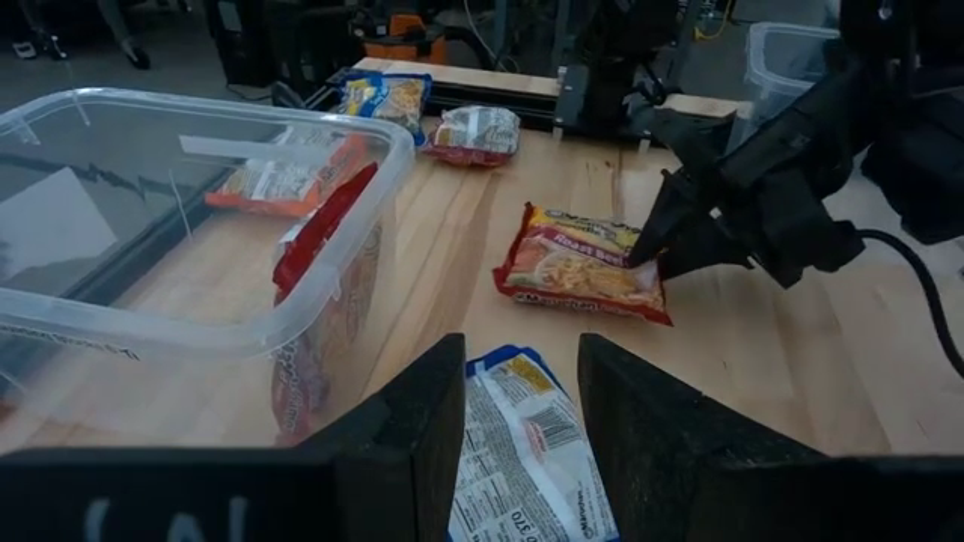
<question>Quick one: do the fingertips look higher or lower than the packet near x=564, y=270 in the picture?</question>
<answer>In the picture, the fingertips appear lower than the packet near x=564, y=270.</answer>
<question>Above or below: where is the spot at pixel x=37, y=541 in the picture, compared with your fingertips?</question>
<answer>The spot at pixel x=37, y=541 appears below the fingertips in the picture.</answer>
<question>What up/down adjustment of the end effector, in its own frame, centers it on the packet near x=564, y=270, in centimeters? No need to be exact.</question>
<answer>Move the gripper 7 cm down.</answer>
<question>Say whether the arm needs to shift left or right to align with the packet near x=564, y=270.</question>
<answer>It's right for the packet near x=564, y=270.</answer>
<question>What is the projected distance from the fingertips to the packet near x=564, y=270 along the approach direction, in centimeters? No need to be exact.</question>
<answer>27 cm from the fingertips.</answer>
